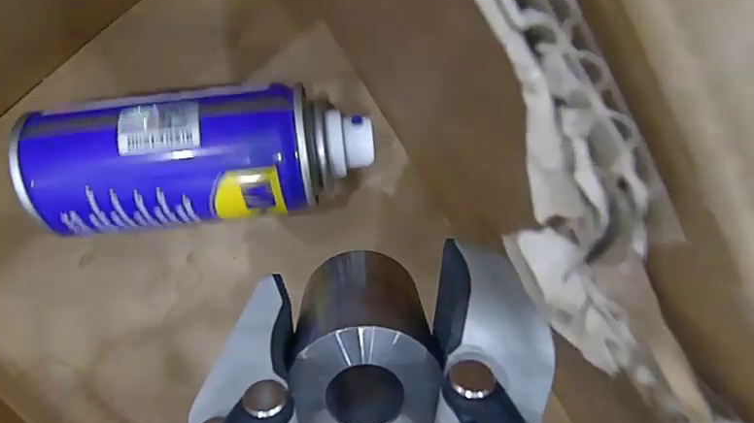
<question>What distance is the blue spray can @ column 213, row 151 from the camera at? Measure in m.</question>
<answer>0.152m from the camera.</answer>
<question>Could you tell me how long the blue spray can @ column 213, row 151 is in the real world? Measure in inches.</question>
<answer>Approximately 4.7in.</answer>
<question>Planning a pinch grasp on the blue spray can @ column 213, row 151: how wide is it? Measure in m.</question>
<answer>0.044m or so.</answer>
